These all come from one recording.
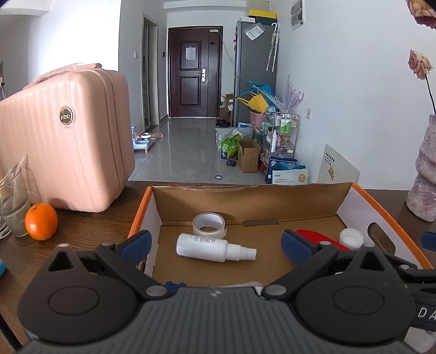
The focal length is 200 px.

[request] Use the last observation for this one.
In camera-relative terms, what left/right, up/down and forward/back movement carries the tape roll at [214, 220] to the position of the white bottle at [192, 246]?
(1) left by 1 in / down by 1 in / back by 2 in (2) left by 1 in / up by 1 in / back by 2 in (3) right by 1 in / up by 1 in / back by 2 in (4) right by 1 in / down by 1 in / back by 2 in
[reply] (1)
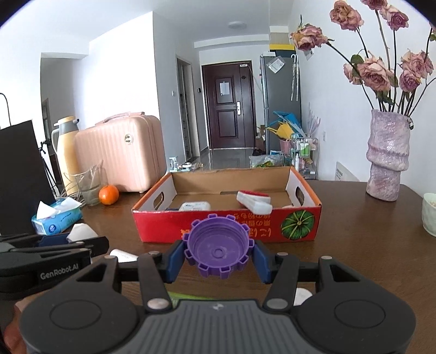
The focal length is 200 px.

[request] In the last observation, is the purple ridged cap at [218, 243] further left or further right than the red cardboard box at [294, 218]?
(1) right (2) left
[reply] (2)
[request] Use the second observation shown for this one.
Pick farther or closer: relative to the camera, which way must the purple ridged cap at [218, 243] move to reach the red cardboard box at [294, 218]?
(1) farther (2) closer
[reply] (1)
